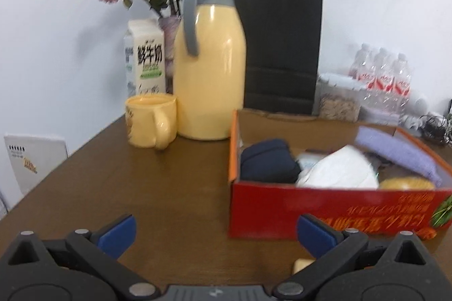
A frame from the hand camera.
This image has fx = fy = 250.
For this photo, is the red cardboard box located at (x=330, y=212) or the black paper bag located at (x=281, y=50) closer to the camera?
Pretty sure it's the red cardboard box.
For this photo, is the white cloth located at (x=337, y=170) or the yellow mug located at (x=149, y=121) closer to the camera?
Pretty sure it's the white cloth.
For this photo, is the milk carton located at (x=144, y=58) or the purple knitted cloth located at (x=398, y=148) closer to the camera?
Pretty sure it's the purple knitted cloth.
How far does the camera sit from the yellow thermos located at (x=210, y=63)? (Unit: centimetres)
About 41.3cm.
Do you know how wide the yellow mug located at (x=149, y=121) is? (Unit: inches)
Around 3.6in, I'd say.
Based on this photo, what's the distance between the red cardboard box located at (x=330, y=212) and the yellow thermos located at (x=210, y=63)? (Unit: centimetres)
My estimate is 30.8cm.
